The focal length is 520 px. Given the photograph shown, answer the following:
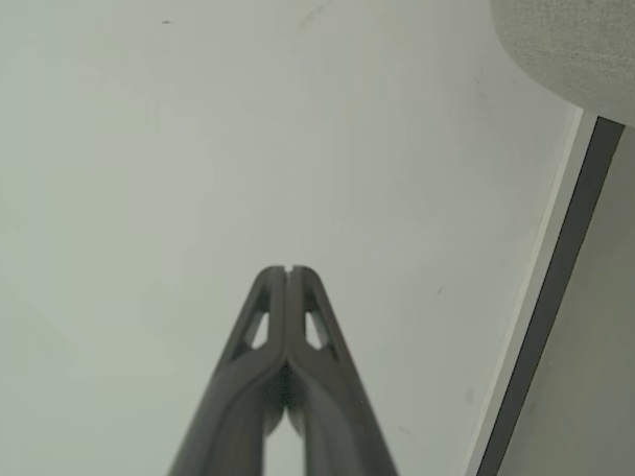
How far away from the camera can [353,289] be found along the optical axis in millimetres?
733

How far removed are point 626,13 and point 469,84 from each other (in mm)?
420

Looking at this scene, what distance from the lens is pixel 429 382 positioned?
0.810 meters

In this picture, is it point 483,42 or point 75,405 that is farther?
point 75,405

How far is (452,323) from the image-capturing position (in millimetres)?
773

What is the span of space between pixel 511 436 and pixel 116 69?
85.8 cm

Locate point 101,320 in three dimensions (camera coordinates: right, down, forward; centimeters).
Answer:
(-31.2, 11.9, 71.3)

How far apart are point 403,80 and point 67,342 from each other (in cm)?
59.1

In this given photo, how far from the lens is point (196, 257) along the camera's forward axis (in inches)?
27.14

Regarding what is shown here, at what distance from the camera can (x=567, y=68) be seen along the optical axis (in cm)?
30.3

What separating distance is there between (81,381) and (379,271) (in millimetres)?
477

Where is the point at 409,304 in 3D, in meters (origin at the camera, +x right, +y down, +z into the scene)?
(0.133, 0.097, 0.752)

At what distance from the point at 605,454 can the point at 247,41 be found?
71.0 cm

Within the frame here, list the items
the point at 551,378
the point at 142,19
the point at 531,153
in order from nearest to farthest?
the point at 142,19, the point at 531,153, the point at 551,378

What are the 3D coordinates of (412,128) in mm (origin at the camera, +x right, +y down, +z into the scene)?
(117, -138, 653)

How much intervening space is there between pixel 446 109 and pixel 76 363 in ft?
2.077

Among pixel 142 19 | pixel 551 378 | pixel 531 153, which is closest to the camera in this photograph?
pixel 142 19

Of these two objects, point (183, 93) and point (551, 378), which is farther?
point (551, 378)

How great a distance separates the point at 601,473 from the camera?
693 millimetres

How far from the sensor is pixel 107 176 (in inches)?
25.02

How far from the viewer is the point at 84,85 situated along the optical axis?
1.938 ft

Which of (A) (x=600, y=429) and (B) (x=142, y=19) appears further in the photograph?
(A) (x=600, y=429)

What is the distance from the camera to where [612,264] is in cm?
70.8
